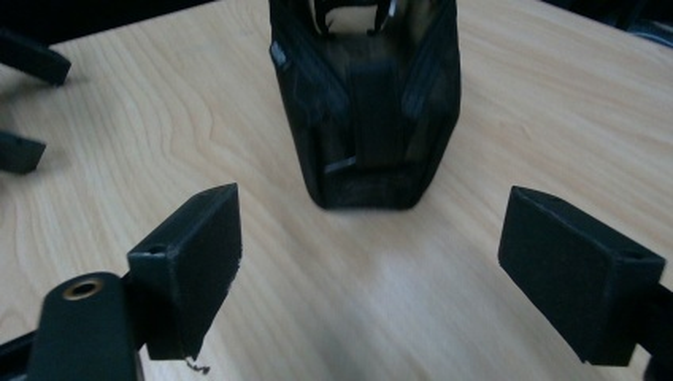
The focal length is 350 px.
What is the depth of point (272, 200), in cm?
18.8
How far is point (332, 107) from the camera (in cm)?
14.6
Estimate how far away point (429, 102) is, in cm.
15.1
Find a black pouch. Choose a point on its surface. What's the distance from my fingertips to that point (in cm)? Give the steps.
Where the fingertips would meet: pixel (363, 210), depth ≈ 11.2 cm
Black pouch: pixel (370, 83), depth ≈ 13.5 cm
Ahead = object depth − fingertip depth = 13.5 − 11.2 = 2.3 cm
Right of the fingertips ≈ 0.5 cm
Down from the fingertips ≈ -4.8 cm
Total distance = √(ahead² + right² + down²) = √(2.3² + 0.5² + (-4.8)²) = 5.3 cm
